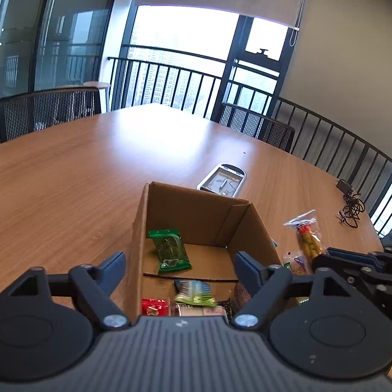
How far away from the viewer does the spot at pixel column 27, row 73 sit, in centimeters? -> 130.2 centimeters.
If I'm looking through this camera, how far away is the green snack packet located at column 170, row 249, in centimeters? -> 28.8 centimeters.
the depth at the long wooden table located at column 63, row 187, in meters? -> 0.391 meters.
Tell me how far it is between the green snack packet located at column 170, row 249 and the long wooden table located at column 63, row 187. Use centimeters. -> 26.6 centimeters.
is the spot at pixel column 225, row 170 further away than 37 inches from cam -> No.
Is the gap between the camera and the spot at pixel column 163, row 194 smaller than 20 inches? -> Yes.
